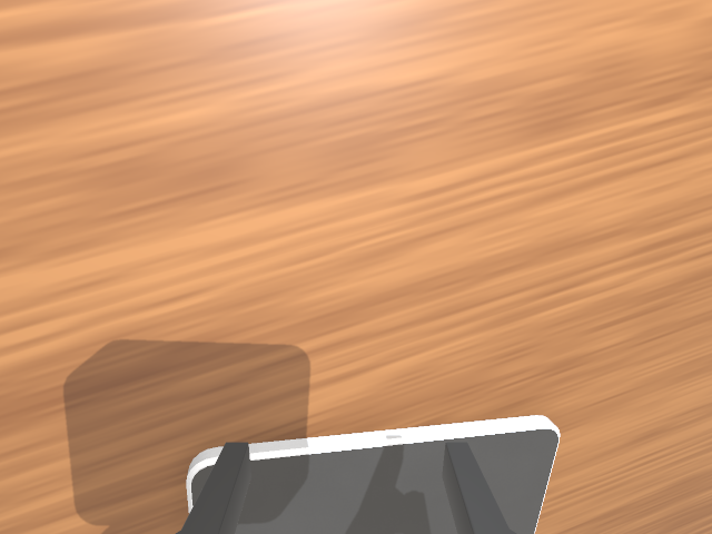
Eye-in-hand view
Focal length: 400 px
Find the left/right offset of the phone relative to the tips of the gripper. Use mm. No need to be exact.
16 millimetres to the right
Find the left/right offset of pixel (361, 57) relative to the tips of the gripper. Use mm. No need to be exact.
5 millimetres to the right
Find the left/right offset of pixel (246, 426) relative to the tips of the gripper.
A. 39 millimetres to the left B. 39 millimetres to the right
A
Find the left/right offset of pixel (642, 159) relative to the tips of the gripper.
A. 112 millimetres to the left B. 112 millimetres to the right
B
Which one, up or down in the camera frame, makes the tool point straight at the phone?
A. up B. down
B
